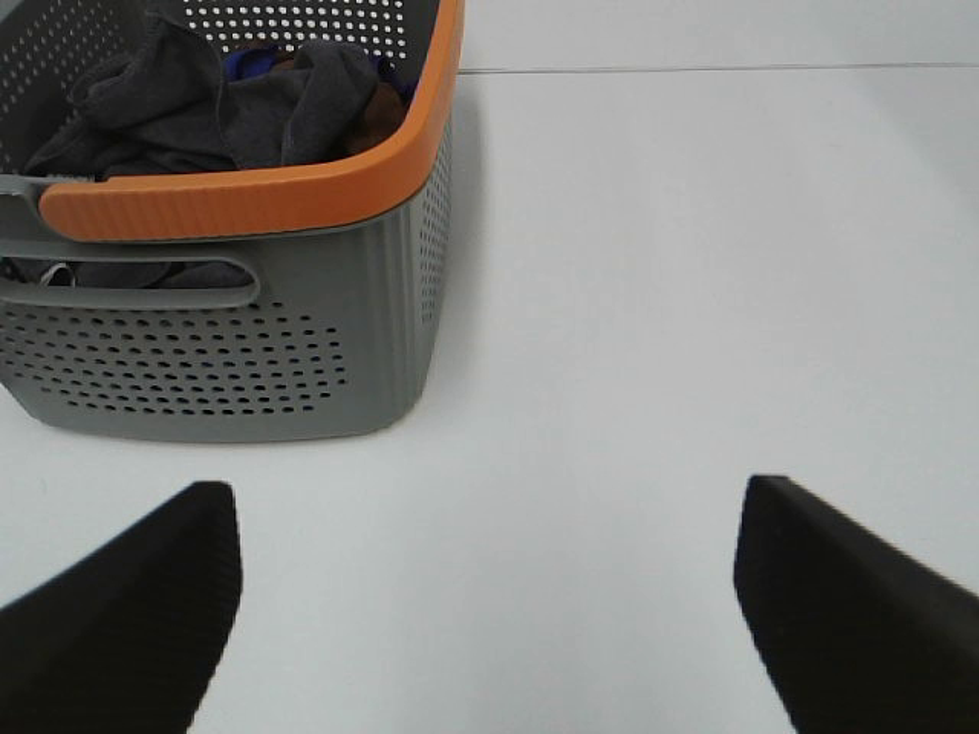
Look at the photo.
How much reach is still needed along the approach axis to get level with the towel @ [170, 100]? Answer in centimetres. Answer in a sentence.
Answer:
The fingertips would draw even with the towel @ [170, 100] after a forward move of 37.9 cm.
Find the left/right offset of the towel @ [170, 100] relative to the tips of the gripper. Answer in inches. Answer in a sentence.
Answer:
Measured left/right from the fingertips, the towel @ [170, 100] sits 7.3 in left.
